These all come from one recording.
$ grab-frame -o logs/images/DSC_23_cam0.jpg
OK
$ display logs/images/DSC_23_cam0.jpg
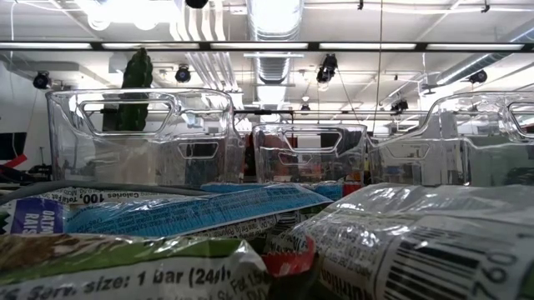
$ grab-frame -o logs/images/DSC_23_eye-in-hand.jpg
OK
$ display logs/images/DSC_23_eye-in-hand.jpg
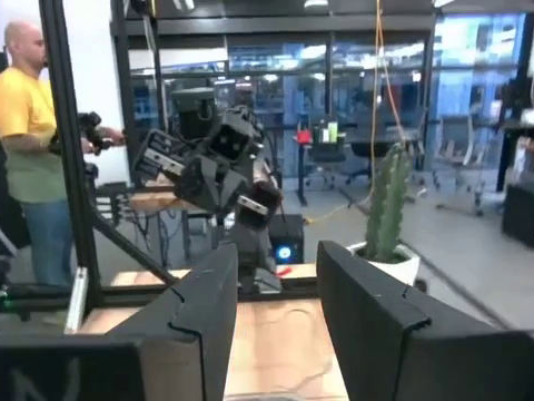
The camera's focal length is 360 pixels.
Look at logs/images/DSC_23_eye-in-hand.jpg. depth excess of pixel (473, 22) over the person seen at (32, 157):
280 cm.
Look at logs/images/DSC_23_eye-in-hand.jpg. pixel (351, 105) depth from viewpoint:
492 cm.
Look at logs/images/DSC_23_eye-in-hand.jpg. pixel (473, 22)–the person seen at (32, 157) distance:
509 cm.
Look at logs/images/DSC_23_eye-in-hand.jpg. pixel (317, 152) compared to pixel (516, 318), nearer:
Pixel (516, 318).
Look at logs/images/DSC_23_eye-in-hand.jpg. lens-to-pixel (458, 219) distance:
382 cm.
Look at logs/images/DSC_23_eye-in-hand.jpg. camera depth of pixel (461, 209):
409 cm.
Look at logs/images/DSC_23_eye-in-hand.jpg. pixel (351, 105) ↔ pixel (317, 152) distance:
98 cm.
